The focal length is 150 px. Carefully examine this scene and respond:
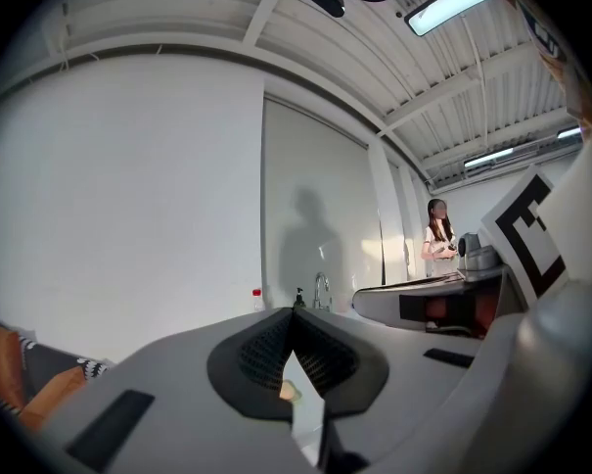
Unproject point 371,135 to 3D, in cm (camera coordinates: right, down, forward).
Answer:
(111.4, -149.4, 179.7)

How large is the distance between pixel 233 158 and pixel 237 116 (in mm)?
348

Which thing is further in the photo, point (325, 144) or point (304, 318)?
point (325, 144)

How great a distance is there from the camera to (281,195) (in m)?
1.047

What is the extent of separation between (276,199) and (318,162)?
654 mm

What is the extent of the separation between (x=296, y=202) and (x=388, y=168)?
5.489 ft

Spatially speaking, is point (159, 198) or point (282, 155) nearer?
point (159, 198)

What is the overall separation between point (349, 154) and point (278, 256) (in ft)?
5.207

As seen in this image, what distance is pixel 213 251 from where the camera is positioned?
23.95 inches

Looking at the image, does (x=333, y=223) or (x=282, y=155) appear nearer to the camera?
(x=282, y=155)

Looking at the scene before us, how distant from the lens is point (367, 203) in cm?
170.4

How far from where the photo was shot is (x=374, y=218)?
174.9 centimetres

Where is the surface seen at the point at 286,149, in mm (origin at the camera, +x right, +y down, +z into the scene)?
(-81, -742, 1140)

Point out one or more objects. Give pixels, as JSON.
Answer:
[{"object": "person", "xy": [438, 245]}]

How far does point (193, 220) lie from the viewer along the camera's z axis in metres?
0.579

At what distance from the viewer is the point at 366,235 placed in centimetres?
158.6

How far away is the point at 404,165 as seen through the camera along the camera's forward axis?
8.172 ft

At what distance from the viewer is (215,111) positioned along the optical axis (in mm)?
678
